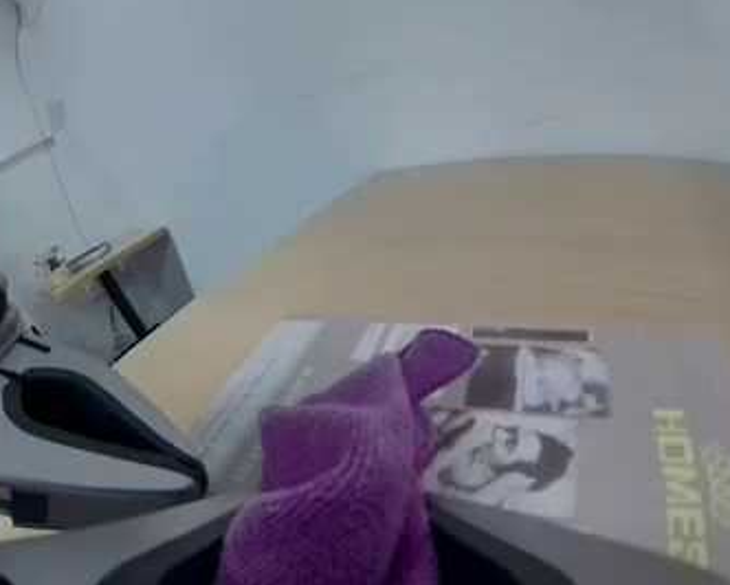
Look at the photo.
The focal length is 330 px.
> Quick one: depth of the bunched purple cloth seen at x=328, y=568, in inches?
Approx. 2.2 in
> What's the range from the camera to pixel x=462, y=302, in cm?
Approx. 27.0 cm
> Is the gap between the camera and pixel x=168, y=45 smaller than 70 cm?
No
